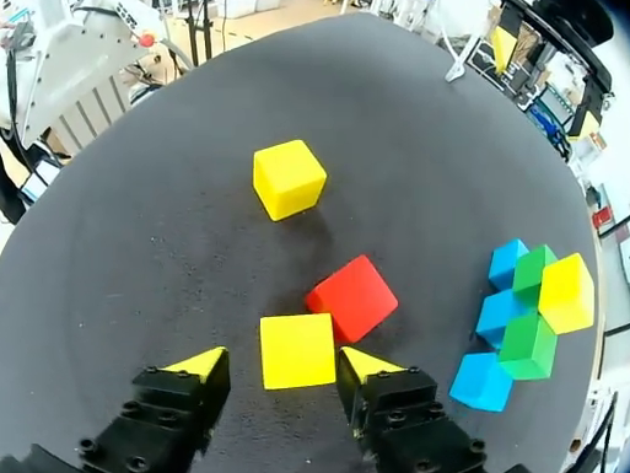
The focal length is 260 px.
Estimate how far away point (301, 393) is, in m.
0.118
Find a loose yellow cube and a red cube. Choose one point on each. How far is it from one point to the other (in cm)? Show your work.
Loose yellow cube: at (299, 351), depth ≈ 9.7 cm
Red cube: at (353, 297), depth ≈ 10.8 cm
Difference in the image plane ≈ 3.0 cm
Depth difference = 10.8 − 9.7 = 1.1 cm
Distance = √(difference in the image plane² + depth difference²) = √(3.0² + 1.1²) = 3.2 cm
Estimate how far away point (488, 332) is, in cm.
13.2
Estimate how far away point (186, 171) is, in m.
0.154
